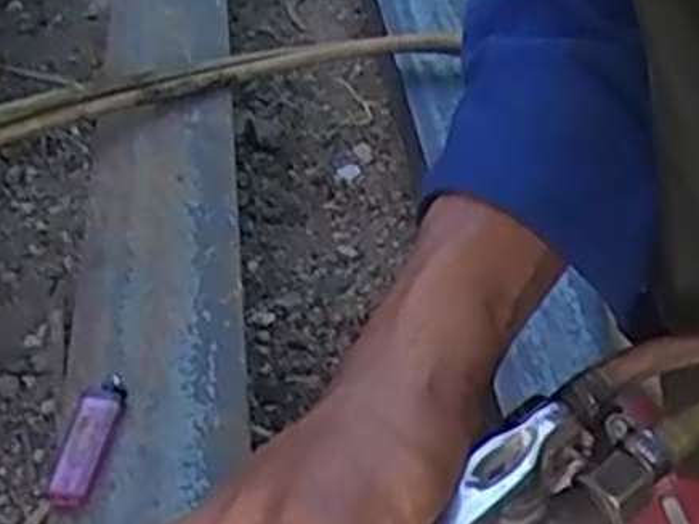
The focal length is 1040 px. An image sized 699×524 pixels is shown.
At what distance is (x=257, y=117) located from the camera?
2.971 ft

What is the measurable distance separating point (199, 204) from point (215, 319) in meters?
0.106

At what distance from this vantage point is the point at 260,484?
0.870ft

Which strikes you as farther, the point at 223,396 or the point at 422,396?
the point at 223,396

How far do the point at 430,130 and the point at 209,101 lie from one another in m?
0.168

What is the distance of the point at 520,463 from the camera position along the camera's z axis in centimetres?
28.7

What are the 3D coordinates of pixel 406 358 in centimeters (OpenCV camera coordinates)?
(1.6, 2.6, 28.6)

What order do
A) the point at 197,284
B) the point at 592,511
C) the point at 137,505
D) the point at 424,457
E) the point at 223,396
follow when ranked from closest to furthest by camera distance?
the point at 424,457, the point at 592,511, the point at 137,505, the point at 223,396, the point at 197,284

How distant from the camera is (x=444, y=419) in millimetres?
278

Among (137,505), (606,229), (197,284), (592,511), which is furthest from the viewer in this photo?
(197,284)

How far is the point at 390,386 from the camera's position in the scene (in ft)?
0.914

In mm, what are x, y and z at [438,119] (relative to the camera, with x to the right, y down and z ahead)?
(69, -110, 801)

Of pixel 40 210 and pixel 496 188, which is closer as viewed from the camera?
pixel 496 188

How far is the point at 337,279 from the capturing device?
2.510 feet

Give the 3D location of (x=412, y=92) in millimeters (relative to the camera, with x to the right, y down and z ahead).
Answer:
(50, -135, 827)

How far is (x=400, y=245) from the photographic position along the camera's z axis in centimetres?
79.9

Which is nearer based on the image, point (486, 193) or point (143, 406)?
point (486, 193)

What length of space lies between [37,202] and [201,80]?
16.7 cm

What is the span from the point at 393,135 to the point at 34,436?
0.413 meters

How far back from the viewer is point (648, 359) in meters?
0.338

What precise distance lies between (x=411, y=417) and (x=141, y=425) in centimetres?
30.4

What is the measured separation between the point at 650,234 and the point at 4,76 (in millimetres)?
751

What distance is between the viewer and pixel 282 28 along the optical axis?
104.4 centimetres
